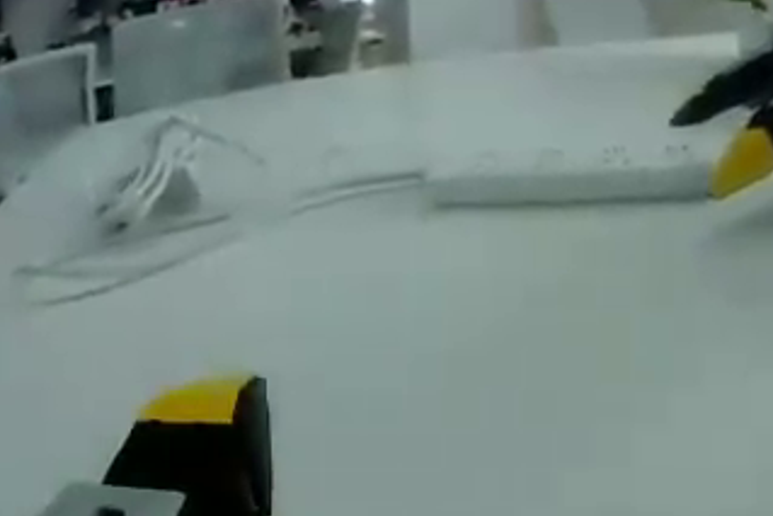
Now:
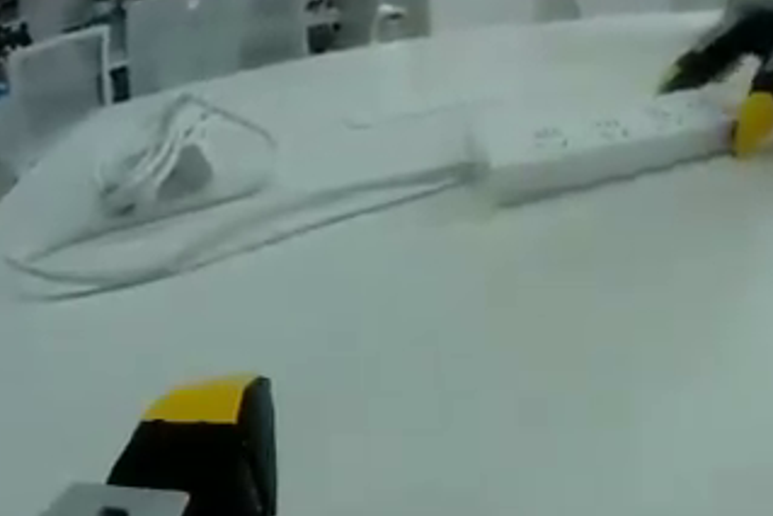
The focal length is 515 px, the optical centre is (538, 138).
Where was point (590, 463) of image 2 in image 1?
[570, 464]
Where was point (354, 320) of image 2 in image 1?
[346, 335]
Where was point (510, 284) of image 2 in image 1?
[492, 301]
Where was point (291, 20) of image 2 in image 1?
[273, 44]
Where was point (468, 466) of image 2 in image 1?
[457, 467]
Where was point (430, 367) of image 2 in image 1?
[418, 377]
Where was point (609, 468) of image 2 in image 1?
[588, 468]
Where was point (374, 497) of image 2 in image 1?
[369, 496]
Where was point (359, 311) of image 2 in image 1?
[350, 326]
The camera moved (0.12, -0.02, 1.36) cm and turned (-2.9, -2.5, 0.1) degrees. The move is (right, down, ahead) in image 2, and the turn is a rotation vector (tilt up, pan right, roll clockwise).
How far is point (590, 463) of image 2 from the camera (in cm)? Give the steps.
In image 1: (570, 464)
Lens distortion: too large to triangulate
Depth by eye ≈ 12.3 cm
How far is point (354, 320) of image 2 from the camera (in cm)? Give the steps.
In image 1: (346, 335)
Lens distortion: too large to triangulate
Depth by eye ≈ 17.5 cm
